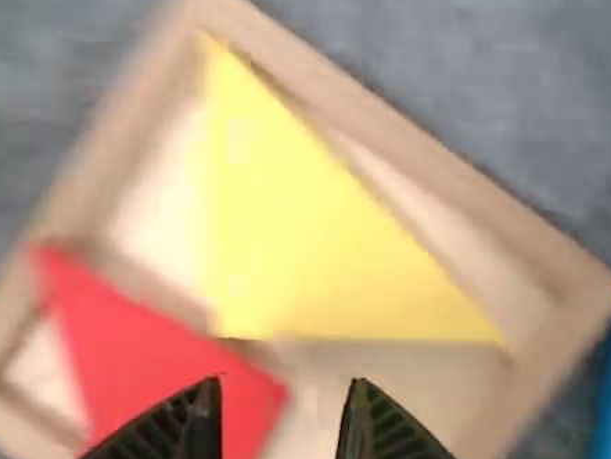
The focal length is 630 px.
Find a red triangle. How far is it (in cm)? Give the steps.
Pixel: (135, 358)
Opposite edges: (92, 432), (237, 356)
Apparent span = √((237 − 92)² + (432 − 356)²) = 164 px
True span ≈ 4.1 cm
Distance = focal length × true span / apparent span = 630 × 4.1 / 164 = 15.8 cm
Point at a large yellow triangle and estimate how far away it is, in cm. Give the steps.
Pixel: (311, 261)
Opposite edges: (212, 326), (361, 183)
Apparent span = √((361 − 212)² + (326 − 183)²) = 207 px
True span ≈ 4.9 cm
Distance = focal length × true span / apparent span = 630 × 4.9 / 207 = 14.9 cm
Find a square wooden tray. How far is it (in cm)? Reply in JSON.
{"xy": [119, 205], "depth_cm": 15.5}
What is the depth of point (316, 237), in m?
0.147
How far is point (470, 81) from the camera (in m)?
0.150
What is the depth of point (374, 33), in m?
0.150
